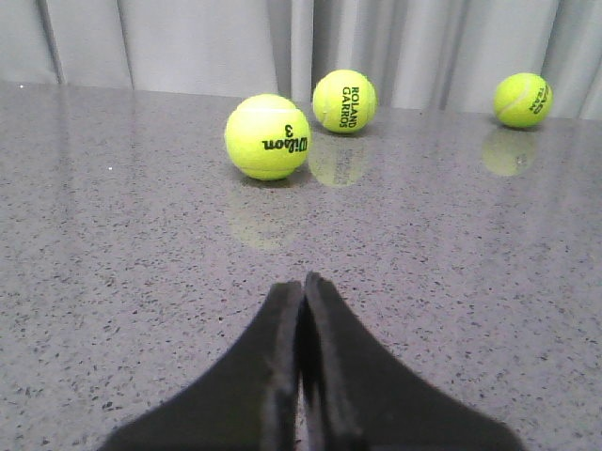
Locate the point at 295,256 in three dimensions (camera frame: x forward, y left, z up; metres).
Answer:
(0.279, 0.004, -0.031)

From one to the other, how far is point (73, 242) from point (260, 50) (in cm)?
40.8

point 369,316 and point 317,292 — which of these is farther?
point 369,316

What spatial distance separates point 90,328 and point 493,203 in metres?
0.30

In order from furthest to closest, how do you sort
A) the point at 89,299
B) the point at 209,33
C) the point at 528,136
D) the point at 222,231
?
1. the point at 209,33
2. the point at 528,136
3. the point at 222,231
4. the point at 89,299

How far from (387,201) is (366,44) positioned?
0.33 metres

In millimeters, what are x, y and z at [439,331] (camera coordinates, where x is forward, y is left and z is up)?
(226, -67, -62)

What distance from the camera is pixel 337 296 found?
0.11 metres

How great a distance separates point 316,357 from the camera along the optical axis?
92 millimetres

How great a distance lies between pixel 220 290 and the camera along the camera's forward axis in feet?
0.80

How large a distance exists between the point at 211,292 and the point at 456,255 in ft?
0.51

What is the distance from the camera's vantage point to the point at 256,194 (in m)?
0.36

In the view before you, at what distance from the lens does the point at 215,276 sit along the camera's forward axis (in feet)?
0.84

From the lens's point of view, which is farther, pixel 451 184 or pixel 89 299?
pixel 451 184

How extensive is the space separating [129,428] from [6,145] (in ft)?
1.46

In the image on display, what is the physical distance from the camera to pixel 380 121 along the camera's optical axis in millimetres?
569

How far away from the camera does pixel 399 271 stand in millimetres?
271

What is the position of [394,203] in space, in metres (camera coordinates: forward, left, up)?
(0.357, -0.072, 0.001)

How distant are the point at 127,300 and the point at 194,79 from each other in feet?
1.49

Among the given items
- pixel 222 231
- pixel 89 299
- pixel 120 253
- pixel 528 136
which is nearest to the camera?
pixel 89 299

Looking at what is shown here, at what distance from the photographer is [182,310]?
22.9 centimetres

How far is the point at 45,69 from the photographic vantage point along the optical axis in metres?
0.62

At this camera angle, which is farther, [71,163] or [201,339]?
[71,163]
